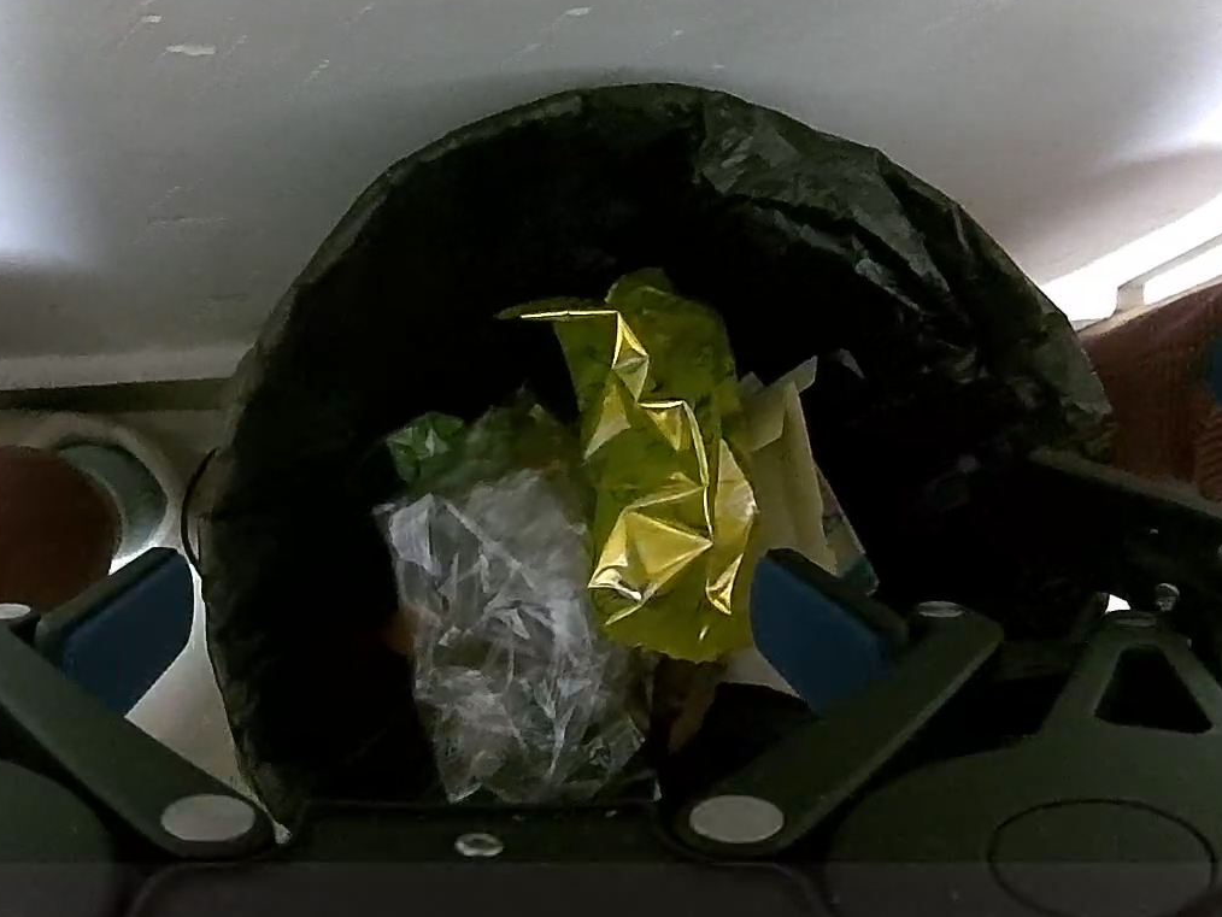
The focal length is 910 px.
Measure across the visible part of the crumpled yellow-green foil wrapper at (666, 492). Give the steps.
True size ≈ 11.4 cm
Edge pixels: (611, 286), (713, 662)
Size in pixels = √((713 - 611)² + (662 - 286)²) = 390 px
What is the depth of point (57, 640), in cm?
9.4
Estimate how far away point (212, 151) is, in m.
0.271
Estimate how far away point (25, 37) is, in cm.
20.4
